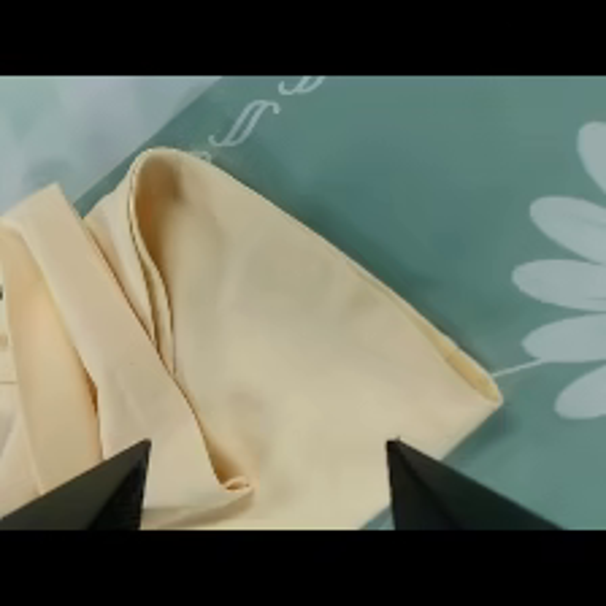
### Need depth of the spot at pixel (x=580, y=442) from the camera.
7.7 in.

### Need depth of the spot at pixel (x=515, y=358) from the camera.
7.8 in.

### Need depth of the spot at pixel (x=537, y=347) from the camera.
7.6 in.

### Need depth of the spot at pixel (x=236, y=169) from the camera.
9.2 in.

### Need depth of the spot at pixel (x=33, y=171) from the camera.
11.7 in.

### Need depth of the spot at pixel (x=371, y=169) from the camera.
8.1 in.

